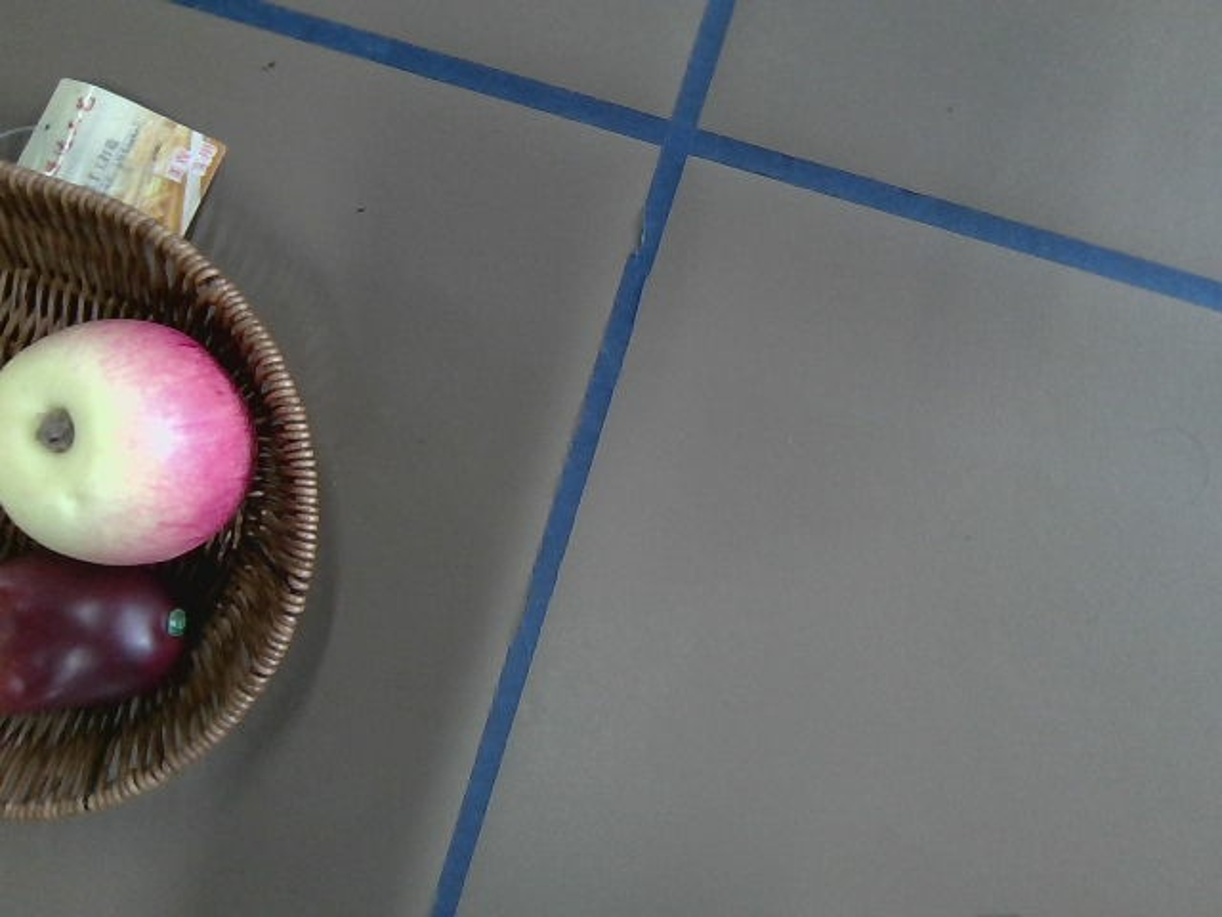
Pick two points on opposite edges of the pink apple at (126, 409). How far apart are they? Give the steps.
Physical size ≈ 8.0 cm
Edge pixels: (126, 319), (126, 564)
Size in the image = 564 − 319 = 245 px
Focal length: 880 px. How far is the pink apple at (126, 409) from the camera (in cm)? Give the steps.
Depth = focal length × physical size ÷ size in the image = 880 × 8.0 ÷ 245 = 28.7 cm
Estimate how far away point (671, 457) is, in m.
0.341
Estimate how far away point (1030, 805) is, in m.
0.343
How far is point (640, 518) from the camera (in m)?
0.344
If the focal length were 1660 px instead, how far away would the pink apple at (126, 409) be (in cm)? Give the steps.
Depth = focal length × physical size ÷ size in the image = 1660 × 8.0 ÷ 245 = 54.2 cm
